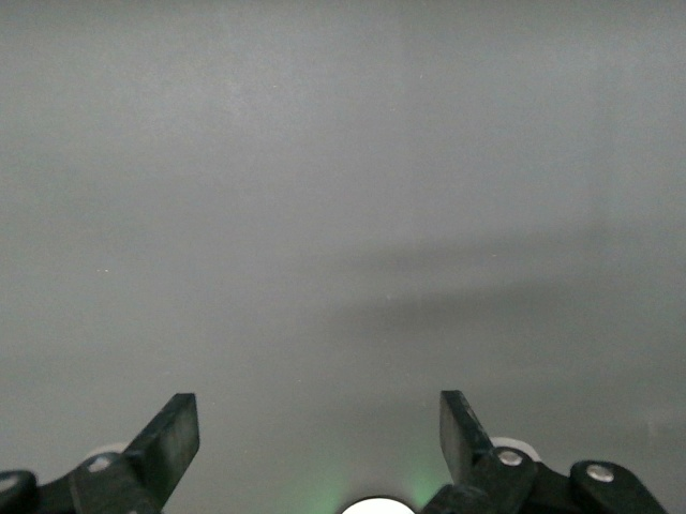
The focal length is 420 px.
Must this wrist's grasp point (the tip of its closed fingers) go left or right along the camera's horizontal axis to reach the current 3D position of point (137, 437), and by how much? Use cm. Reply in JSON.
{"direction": "left", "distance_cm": 5.0}

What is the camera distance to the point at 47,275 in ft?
1.847

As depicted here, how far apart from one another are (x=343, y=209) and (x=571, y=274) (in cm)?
33.7

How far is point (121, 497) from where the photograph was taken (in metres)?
0.088

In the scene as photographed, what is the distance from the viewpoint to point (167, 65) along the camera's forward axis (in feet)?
1.639

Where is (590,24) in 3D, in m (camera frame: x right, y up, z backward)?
(0.297, 0.290, -0.502)

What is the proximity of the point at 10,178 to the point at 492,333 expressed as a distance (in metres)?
0.682

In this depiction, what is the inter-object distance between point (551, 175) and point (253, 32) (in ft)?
1.375

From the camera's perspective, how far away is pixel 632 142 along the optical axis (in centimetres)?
54.1

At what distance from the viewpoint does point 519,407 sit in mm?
637

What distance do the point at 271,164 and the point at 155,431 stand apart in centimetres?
45.0

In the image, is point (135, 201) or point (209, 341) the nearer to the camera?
point (135, 201)

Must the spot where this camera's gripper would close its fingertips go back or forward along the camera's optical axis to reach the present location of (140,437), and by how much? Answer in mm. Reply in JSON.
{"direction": "back", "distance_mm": 46}

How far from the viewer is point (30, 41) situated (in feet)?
1.602

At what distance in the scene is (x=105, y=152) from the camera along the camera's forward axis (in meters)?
0.523

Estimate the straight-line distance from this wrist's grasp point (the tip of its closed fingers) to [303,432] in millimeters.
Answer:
518

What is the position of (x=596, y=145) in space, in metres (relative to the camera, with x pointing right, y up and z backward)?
(0.328, 0.153, -0.540)

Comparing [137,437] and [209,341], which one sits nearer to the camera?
[137,437]

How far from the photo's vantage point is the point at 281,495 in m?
0.668

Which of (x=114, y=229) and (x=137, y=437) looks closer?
(x=137, y=437)

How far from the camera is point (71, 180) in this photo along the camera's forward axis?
531mm

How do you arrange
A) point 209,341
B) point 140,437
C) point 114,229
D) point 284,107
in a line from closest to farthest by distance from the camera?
point 140,437
point 284,107
point 114,229
point 209,341

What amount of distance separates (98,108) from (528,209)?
0.569m

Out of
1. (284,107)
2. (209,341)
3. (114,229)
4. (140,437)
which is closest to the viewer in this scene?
(140,437)

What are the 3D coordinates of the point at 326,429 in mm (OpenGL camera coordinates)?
(-31, -260, -639)

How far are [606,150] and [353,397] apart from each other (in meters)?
0.491

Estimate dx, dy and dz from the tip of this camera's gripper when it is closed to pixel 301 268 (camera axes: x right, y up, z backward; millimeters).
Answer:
(-51, 53, -407)
